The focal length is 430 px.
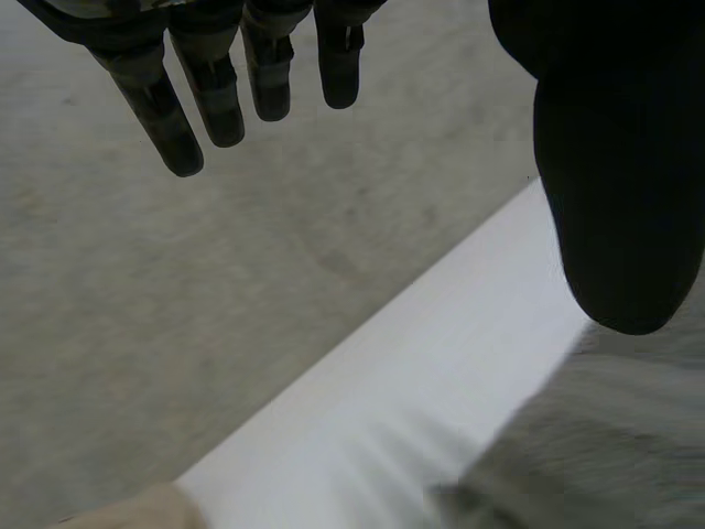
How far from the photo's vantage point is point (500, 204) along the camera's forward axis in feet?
2.519

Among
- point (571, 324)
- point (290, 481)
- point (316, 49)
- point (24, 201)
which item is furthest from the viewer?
point (316, 49)

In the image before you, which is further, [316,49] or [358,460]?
[316,49]

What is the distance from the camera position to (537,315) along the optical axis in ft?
1.228

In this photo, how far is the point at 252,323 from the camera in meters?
0.631

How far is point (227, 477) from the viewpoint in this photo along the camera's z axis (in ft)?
1.610

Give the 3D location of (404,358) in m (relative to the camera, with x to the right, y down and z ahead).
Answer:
(0.055, 0.098, 0.468)

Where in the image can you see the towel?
(618,442)

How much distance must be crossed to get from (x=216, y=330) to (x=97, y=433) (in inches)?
7.86

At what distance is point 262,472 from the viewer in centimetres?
44.5

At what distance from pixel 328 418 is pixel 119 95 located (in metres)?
0.504

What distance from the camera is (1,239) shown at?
536 millimetres

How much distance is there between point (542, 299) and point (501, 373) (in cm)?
9.6

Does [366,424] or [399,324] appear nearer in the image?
[366,424]

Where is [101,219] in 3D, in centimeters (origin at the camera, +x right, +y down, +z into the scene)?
(-33.5, -6.4, 57.1)

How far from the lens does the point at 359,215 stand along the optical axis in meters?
0.685

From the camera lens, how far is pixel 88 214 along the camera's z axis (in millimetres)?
567

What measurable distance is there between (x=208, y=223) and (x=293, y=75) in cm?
25.9
